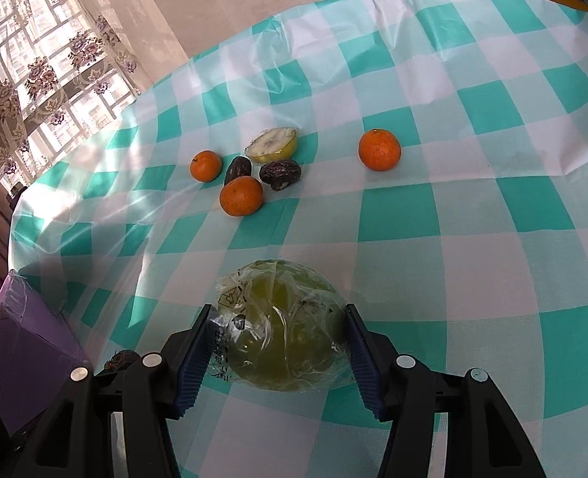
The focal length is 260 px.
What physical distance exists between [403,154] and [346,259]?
4.82 inches

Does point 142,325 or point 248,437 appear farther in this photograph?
point 142,325

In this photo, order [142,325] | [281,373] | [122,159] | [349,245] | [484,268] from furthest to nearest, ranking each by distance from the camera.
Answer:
[122,159] > [142,325] > [349,245] > [484,268] > [281,373]

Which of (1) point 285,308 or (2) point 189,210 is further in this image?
(2) point 189,210

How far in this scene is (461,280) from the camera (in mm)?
123

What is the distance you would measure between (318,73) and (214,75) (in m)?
0.156

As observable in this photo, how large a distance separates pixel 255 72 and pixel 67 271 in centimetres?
42.1

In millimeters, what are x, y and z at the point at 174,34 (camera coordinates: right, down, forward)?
(-371, -666, 582)

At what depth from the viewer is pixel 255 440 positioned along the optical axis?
0.345 feet

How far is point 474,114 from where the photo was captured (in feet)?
0.605

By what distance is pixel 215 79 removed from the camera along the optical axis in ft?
1.050

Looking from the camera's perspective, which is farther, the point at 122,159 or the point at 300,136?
the point at 122,159

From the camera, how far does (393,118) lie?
0.790ft

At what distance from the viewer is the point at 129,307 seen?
0.227 m

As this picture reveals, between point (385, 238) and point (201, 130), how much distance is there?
0.331m

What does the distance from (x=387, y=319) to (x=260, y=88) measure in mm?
322

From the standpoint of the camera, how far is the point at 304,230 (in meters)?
0.201

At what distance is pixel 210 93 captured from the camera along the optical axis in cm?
33.4

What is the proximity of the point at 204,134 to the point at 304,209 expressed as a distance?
0.248 meters

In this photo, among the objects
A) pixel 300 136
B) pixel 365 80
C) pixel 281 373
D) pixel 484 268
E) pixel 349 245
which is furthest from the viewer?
pixel 300 136

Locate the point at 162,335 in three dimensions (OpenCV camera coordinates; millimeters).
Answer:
(-106, 79, 182)

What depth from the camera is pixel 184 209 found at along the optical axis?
32.2 centimetres

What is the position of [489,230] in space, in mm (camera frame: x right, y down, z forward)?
(126, -6, 133)
